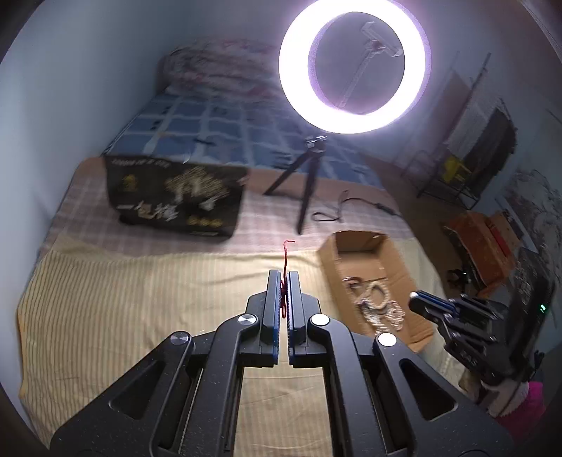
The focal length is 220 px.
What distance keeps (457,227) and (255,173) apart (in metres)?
1.76

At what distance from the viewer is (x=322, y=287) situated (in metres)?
0.38

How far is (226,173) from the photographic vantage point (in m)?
0.30

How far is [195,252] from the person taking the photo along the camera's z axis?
34.8 cm

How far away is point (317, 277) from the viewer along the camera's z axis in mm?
391

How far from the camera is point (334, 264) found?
1.169 ft

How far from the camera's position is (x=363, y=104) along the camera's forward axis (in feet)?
1.04

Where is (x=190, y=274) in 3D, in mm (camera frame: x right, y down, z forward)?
(-144, 83, 316)

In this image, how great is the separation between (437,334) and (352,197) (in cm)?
46.9

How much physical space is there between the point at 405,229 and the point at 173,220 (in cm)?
64.8

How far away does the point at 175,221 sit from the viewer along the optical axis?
337 mm

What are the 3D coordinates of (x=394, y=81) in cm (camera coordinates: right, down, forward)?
(19.8, -24.3, 28.0)

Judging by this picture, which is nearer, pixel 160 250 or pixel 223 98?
pixel 160 250

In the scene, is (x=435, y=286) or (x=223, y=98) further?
(x=223, y=98)

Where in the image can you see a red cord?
(284, 258)

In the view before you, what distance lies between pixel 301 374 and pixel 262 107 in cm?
109.5

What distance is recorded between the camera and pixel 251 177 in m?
0.54

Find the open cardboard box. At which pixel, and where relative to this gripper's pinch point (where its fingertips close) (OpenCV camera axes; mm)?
(355,242), offset (159, 9, 314)

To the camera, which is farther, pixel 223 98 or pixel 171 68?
pixel 223 98
